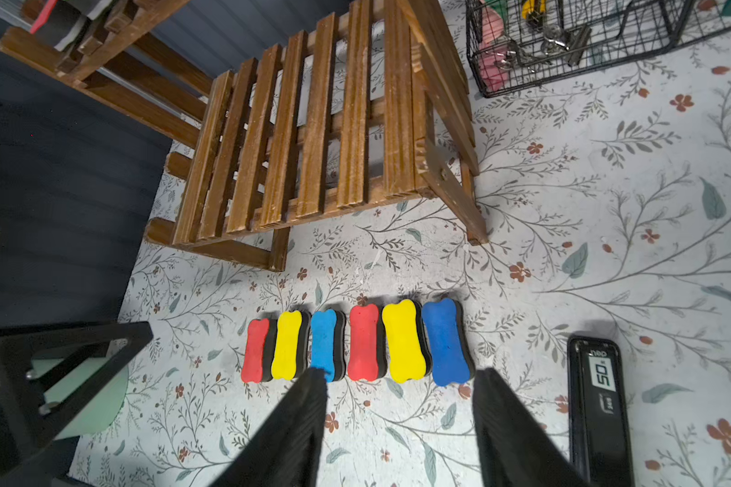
### What's the forward offset of the blue eraser @ (441, 313) from the fingertips along the tool axis? Tell me briefly.
Roughly 16.3 cm ahead of the tips.

### Along the approach vector, what's the offset from the TCP to the red eraser @ (365, 366)? Tell me briefly.
Roughly 15.3 cm ahead of the tips.

### what's the side-to-side gap from the fingers to the red eraser @ (365, 366)
Tell me briefly.
3.9 cm to the left, approximately.

### Relative to the gripper, how far over to the left or right is the yellow eraser @ (408, 365)? Answer in a sentence.
That's 0.4 cm to the right.

### How far should the hand move laterally to line up with the blue eraser @ (441, 313)? Answer in a sentence.
I'd say 3.7 cm to the right.

### Depth to the yellow eraser @ (408, 365), please. Answer in a sentence.
That's 29.9 cm.

